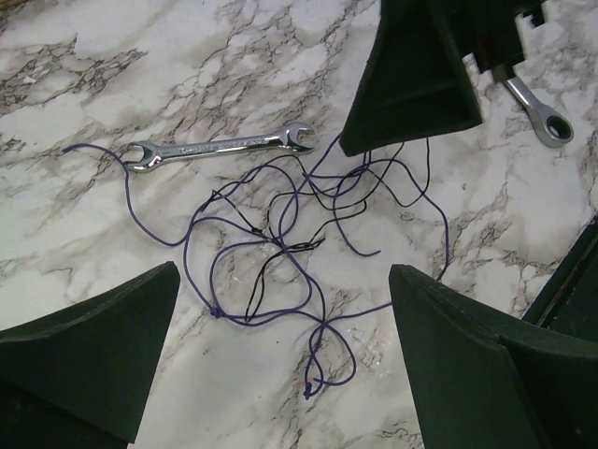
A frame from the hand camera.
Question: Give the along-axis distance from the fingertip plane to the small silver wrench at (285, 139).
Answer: ~17.0 cm.

